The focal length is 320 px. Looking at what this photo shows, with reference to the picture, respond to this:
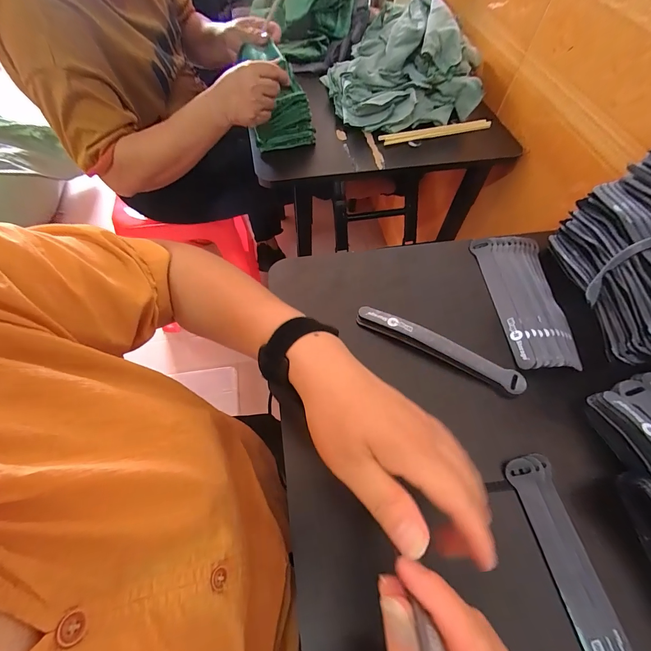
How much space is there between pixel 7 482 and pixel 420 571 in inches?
7.89

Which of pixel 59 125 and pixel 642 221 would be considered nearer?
pixel 642 221

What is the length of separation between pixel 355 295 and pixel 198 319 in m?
0.22

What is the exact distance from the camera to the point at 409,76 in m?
0.58

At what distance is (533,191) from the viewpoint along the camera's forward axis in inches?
25.20

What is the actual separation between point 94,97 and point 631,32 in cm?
73.3

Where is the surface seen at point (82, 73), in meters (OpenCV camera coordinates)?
(-0.345, -0.358, 0.456)

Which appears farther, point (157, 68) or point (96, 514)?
point (157, 68)

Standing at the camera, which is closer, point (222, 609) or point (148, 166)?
point (222, 609)

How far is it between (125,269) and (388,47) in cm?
60.6

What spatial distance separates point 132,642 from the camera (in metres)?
0.17

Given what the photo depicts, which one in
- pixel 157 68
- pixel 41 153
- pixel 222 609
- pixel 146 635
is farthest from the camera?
pixel 41 153

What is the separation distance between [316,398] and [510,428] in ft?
0.88

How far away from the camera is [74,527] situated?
162 millimetres

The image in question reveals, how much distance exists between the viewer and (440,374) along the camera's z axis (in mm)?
384

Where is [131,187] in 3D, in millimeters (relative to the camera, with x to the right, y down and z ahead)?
(-341, -243, 565)

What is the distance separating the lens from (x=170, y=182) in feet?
1.88

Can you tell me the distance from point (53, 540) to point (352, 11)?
3.168 feet

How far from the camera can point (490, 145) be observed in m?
0.58

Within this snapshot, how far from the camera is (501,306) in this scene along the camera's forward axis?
40.7 centimetres

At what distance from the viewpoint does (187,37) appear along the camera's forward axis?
66.2cm

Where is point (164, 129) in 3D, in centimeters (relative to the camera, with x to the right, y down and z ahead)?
(-25.2, -30.6, 50.3)

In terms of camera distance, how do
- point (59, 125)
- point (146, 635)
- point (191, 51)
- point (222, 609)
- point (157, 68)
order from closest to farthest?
point (146, 635), point (222, 609), point (59, 125), point (157, 68), point (191, 51)
